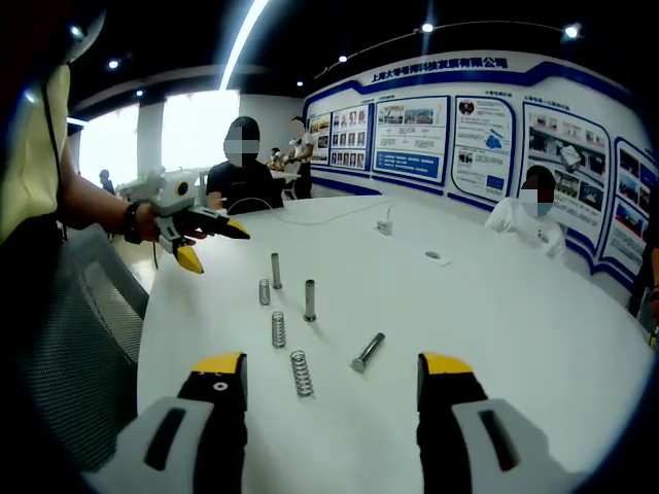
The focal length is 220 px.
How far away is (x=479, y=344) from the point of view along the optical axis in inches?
9.11

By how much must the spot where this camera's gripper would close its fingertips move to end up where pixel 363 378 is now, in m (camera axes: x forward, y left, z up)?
(0.073, -0.028, -0.067)

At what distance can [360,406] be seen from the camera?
167 mm

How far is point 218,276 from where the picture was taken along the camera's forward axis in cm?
35.7

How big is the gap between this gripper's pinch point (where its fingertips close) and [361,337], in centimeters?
13.9

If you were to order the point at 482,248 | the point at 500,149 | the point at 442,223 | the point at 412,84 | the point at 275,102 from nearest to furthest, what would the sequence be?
the point at 482,248 < the point at 442,223 < the point at 500,149 < the point at 412,84 < the point at 275,102

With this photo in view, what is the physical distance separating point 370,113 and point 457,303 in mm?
3220

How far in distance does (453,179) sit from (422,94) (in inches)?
44.04

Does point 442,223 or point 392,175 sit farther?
point 392,175

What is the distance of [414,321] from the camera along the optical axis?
0.922 feet

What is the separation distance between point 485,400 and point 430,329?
23.9 cm

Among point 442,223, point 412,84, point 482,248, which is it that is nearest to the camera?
point 482,248

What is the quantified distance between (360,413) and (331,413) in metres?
0.027

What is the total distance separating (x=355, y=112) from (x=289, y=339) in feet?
11.784

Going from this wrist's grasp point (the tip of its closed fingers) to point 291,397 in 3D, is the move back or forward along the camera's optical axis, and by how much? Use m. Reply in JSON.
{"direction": "forward", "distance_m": 0.046}

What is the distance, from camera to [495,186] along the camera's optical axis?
1.561 meters

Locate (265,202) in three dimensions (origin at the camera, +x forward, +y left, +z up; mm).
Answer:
(757, 250, 193)

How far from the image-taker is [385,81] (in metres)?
2.242

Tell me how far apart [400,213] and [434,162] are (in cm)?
172.0

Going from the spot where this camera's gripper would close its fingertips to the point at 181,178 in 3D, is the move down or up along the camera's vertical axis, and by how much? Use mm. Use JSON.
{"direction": "up", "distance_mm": 178}

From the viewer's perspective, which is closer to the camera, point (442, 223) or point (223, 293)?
point (223, 293)

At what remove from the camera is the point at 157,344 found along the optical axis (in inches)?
7.61

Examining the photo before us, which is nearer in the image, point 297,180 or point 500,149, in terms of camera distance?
point 500,149

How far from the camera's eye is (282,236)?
1.823ft

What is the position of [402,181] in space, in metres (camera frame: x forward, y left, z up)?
(2.585, -0.886, 0.937)

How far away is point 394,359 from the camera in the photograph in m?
0.220

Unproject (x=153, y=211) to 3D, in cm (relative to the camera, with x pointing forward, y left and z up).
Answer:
(25.1, 28.2, 6.8)
